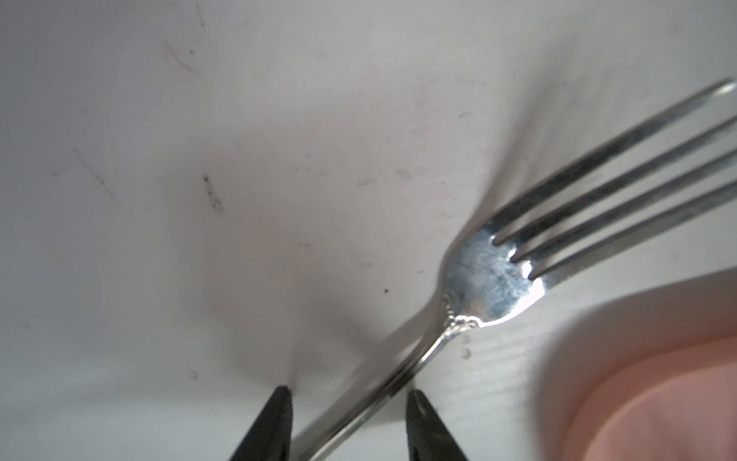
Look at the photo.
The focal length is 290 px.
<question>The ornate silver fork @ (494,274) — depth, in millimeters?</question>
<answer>89 millimeters</answer>
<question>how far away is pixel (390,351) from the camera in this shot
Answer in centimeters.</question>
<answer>9.4 centimeters</answer>
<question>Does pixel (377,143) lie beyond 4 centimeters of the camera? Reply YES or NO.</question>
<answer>YES</answer>
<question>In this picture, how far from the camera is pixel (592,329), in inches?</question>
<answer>3.5 inches</answer>
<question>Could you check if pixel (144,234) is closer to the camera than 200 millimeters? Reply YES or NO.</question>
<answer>YES</answer>
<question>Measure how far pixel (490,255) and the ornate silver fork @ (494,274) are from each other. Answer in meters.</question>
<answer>0.006 meters</answer>
